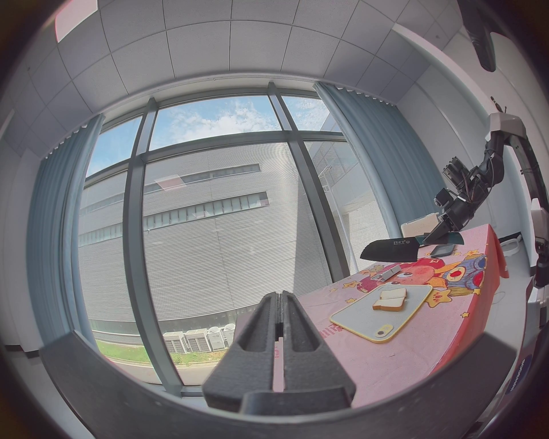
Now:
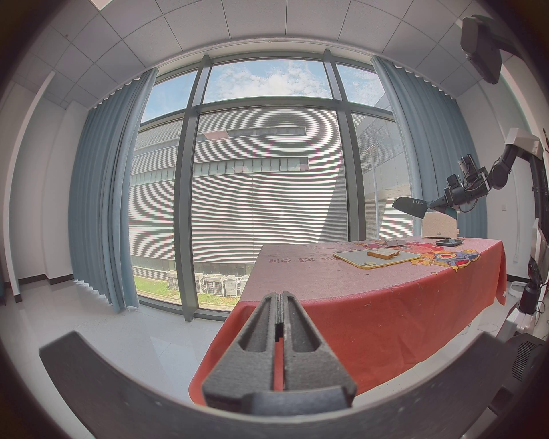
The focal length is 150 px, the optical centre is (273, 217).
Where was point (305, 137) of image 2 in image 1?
[261, 172]
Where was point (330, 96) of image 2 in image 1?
[279, 128]
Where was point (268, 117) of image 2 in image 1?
[218, 158]
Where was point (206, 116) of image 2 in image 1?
[154, 164]
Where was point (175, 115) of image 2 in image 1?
[120, 166]
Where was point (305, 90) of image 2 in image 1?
[253, 128]
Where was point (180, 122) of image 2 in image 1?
[125, 173]
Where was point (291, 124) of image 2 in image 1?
[244, 162]
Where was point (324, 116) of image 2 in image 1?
[276, 148]
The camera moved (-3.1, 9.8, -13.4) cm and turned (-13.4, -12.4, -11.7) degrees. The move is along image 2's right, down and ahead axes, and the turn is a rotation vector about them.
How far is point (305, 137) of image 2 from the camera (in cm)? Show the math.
Match in image 1: (261, 172)
Lens distortion: too large to triangulate
Depth ≈ 120.9 cm
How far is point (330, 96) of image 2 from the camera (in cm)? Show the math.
Match in image 1: (279, 128)
Lens distortion: too large to triangulate
Depth ≈ 123.0 cm
